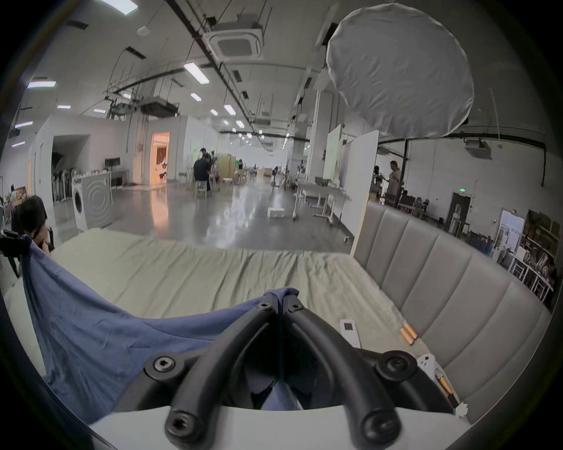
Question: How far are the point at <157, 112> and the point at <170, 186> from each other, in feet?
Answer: Roughly 10.5 feet.

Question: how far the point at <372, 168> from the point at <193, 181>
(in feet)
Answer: Approximately 19.3 feet.

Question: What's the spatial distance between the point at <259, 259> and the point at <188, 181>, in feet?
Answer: About 20.0 feet.

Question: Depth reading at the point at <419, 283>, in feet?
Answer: It's about 1.4 feet away.

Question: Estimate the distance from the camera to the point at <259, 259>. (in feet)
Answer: Somewhere near 2.7 feet.

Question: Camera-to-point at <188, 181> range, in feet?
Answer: Somewhere near 18.2 feet.

